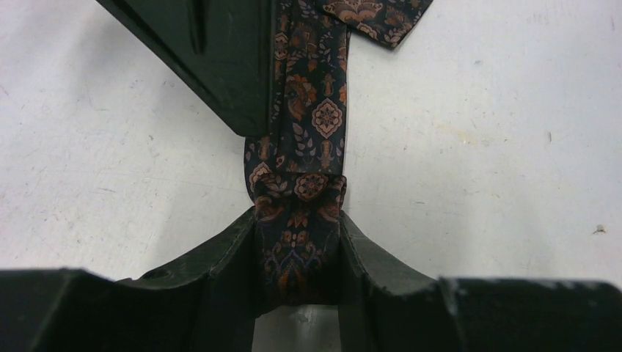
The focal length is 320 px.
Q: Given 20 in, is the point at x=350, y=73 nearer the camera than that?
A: yes
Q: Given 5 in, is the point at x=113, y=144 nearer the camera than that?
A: no
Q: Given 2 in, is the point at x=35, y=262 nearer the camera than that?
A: no
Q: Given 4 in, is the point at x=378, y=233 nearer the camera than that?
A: no
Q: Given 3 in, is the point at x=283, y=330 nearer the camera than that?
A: no
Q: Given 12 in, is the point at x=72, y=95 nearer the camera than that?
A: yes
